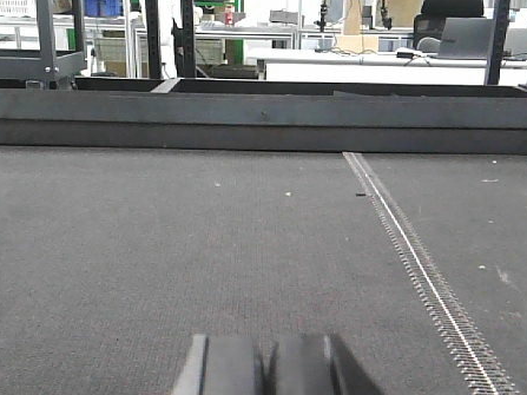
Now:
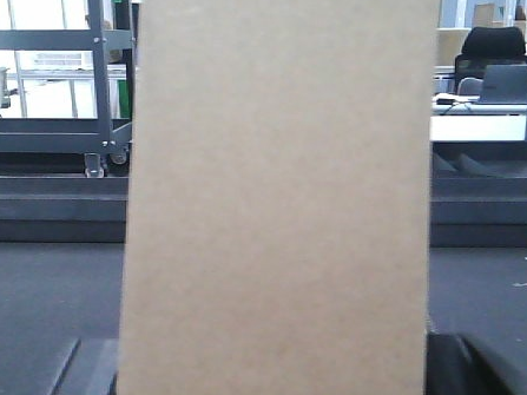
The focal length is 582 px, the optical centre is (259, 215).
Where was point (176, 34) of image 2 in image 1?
out of view
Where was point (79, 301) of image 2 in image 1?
[9, 190]
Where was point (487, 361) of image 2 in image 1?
on the gripper
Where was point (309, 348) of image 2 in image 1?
out of view
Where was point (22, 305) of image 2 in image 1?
out of view
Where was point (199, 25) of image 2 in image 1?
out of view
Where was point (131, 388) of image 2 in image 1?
out of view
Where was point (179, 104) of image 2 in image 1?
out of view
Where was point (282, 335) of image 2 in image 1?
out of view
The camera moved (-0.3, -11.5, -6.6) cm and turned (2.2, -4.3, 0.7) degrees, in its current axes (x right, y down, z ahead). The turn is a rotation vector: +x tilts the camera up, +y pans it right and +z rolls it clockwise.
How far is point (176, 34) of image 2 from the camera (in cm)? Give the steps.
Match in image 1: out of view, so can't triangulate
Depth ≈ 9.7 cm
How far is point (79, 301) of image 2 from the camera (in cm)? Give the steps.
Match in image 1: (9, 190)
Lens distortion: small
Corrected for the turn = (9, 190) rotated by (-2.2, 4.3, -0.7) degrees = (59, 215)
Disparity in y = 215 - 301 = -86 px
Pixels from centre = 215 - 215 = 0 px
Depth = (focal length × move down - pixels from centre × move ahead) / disparity = (582 × (-11.5) - 0 × (-6.6)) / (-86) = (-6693 - 0) / (-86) = -6693 / (-86) = 77.8 cm
